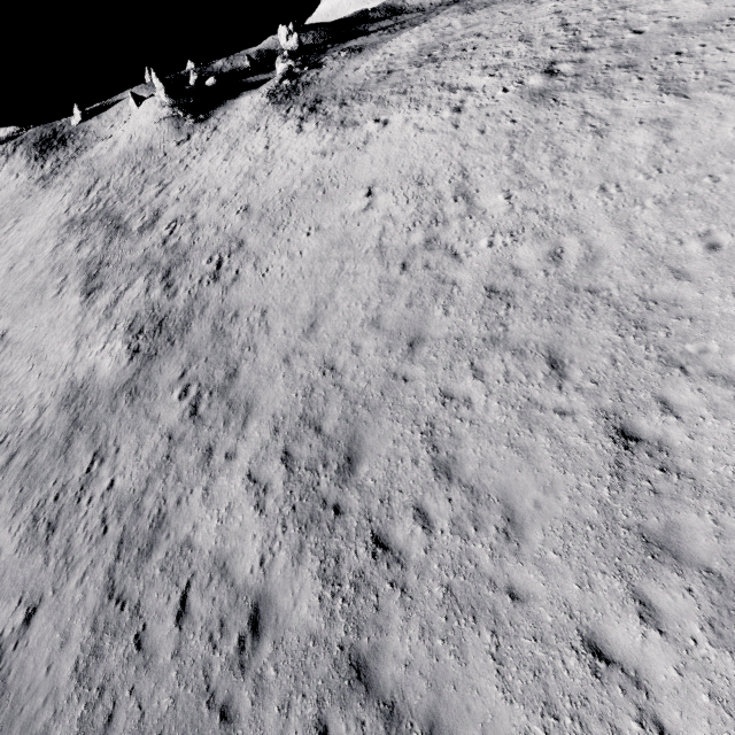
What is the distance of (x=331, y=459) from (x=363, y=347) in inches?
158

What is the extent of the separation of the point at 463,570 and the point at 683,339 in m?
7.44

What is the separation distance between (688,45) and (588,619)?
71.9 feet

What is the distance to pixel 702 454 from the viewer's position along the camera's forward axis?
7164 millimetres

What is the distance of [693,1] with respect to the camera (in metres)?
16.8

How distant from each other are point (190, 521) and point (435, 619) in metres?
6.84

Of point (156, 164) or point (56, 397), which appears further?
point (156, 164)

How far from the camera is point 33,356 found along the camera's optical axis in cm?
1909

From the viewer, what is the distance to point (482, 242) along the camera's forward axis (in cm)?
1335

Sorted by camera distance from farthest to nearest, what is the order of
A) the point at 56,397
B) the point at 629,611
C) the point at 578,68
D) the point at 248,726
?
the point at 578,68 > the point at 56,397 > the point at 248,726 > the point at 629,611

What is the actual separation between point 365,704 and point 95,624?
22.7ft

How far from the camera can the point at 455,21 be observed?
106ft

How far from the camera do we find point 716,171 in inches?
440

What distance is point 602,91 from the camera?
15.9 meters

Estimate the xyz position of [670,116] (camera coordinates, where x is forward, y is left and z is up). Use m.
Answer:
(13.34, -10.98, 9.11)

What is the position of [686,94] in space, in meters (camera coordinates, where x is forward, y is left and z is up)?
(13.64, -11.83, 10.12)

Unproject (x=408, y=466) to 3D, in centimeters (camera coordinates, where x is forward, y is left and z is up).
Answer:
(906, -101, -245)

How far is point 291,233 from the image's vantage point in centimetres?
1827

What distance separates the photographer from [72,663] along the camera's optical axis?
834cm

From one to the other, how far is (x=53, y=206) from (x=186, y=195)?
75.6 feet

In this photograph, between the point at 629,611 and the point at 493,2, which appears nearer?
the point at 629,611

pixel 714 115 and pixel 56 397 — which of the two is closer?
pixel 714 115

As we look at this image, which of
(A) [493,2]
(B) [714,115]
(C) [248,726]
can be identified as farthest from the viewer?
(A) [493,2]
